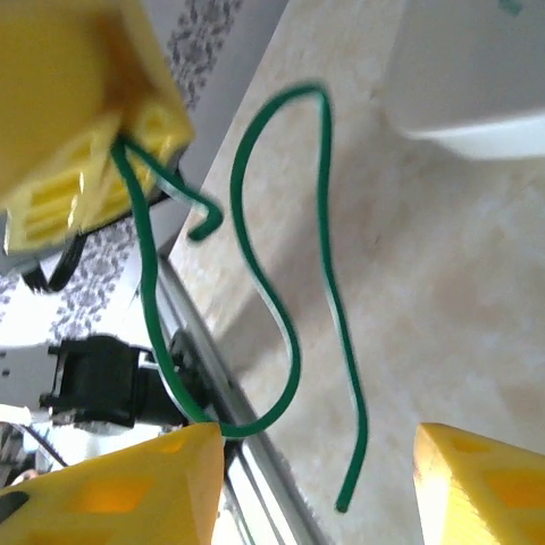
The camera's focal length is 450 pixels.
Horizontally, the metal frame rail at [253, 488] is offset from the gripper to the left.
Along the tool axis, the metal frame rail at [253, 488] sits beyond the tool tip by 0.20 m.
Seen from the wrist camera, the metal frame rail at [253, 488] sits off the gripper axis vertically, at 0.26 m down.
